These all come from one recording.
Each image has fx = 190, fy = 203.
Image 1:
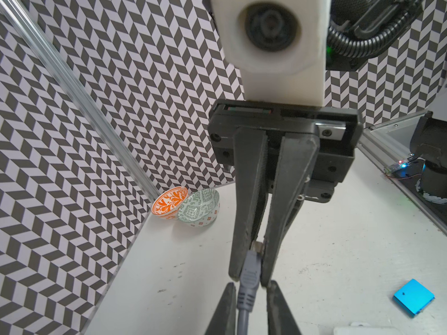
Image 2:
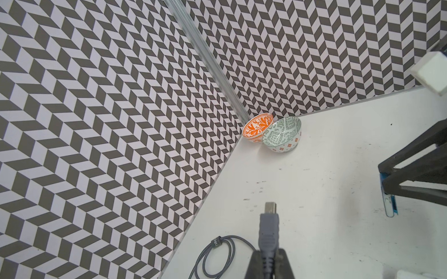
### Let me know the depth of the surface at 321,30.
49 centimeters

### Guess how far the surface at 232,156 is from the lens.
65 centimeters

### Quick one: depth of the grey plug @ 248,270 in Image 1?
9 centimeters

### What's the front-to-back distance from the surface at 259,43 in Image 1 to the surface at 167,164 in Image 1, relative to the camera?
62 centimeters

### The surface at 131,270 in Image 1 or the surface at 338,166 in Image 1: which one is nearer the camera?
the surface at 338,166 in Image 1

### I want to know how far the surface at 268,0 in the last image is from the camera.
52 centimeters

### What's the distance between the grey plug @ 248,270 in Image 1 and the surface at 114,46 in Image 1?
62 centimeters

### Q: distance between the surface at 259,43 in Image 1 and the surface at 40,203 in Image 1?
53 centimeters

